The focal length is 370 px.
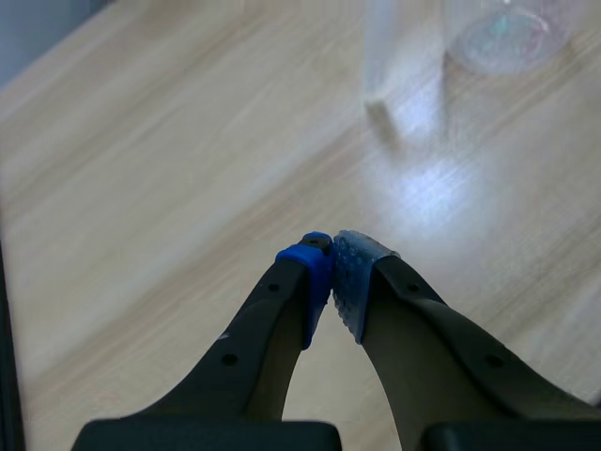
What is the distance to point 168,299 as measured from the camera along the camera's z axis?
0.810 ft

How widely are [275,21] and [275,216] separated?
206mm

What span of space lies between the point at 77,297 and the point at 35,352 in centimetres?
4.7

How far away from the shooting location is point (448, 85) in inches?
9.82

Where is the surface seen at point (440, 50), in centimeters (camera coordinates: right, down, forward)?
(9.9, -13.3, 26.4)

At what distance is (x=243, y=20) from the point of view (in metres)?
0.355

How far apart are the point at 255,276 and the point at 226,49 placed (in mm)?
232

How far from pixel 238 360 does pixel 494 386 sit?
45 millimetres

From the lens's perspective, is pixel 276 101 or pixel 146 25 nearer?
pixel 276 101

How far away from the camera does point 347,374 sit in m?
0.192

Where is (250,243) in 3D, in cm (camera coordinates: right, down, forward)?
(-3.5, 0.7, 24.5)

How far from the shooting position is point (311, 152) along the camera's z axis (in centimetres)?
26.2

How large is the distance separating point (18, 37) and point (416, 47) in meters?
0.680

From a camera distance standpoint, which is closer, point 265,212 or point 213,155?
point 265,212

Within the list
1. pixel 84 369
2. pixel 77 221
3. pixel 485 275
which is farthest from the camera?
pixel 77 221

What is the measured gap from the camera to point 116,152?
330mm

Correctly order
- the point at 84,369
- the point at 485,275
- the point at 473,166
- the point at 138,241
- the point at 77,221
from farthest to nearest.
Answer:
the point at 77,221 > the point at 138,241 > the point at 84,369 > the point at 473,166 > the point at 485,275

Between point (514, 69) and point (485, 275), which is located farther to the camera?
point (514, 69)

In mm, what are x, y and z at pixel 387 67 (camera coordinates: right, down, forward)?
(62, -124, 273)

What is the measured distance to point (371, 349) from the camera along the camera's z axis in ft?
0.355

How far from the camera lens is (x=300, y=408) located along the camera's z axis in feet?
0.631

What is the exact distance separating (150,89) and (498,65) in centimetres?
30.0

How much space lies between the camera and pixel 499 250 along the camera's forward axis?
0.195 meters
